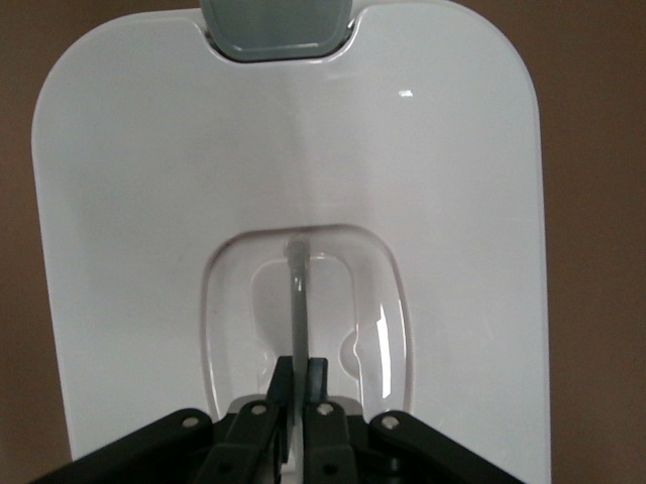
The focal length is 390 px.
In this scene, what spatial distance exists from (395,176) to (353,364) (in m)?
0.087

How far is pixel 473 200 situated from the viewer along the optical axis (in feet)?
0.563

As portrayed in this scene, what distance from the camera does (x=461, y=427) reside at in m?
0.179

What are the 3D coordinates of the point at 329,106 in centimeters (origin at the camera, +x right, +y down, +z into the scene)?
(0.1, -6.0, 16.7)

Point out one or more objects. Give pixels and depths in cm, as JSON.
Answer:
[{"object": "thin grey handle", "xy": [298, 304], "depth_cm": 16.6}]

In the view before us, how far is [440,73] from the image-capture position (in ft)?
0.541

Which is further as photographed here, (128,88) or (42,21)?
(42,21)

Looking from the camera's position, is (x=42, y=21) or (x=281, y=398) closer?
(x=281, y=398)

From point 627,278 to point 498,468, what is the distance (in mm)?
328

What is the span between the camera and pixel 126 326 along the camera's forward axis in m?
0.177

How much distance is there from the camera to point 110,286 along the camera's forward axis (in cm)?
17.6

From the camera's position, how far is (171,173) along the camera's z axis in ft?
0.565

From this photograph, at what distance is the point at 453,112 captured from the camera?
16.7 cm

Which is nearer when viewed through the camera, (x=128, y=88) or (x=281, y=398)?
(x=281, y=398)

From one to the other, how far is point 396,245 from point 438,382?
0.066 metres

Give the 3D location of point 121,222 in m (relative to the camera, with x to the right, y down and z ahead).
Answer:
(-0.092, -0.011, 0.174)

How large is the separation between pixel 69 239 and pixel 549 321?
360 mm

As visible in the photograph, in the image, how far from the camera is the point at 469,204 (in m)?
0.172
